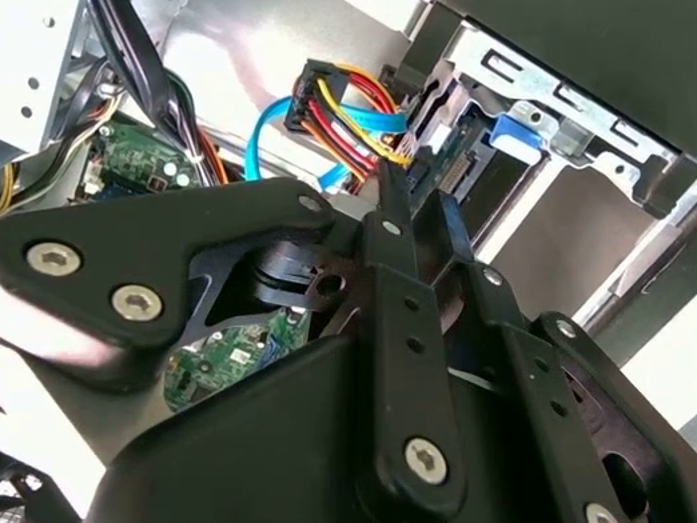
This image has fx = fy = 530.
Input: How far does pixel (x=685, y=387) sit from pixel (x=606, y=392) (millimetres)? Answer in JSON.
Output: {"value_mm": 408}
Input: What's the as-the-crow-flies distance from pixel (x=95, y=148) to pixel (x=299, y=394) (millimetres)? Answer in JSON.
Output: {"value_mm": 298}
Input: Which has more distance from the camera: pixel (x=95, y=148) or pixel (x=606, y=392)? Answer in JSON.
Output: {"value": "pixel (x=95, y=148)"}
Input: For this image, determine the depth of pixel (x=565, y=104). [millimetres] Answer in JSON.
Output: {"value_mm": 152}
